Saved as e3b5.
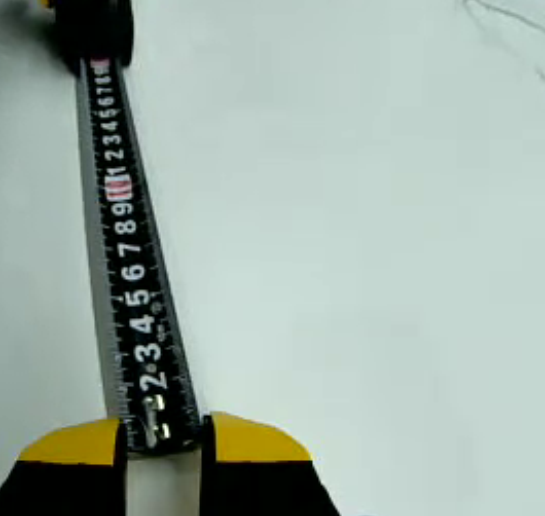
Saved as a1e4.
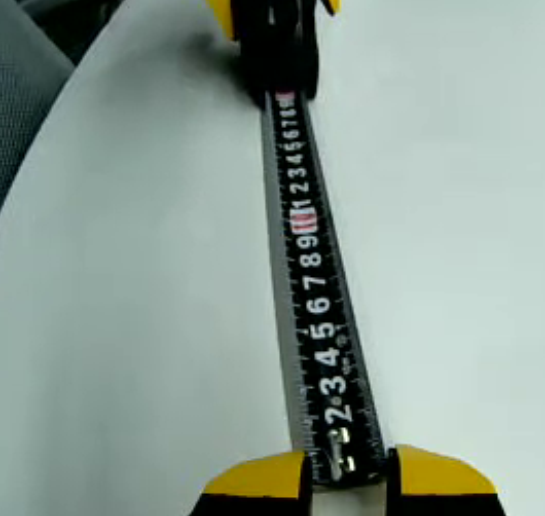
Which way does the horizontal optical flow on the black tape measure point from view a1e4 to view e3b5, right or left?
Left
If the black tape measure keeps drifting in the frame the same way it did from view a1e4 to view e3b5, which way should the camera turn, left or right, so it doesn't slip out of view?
Left
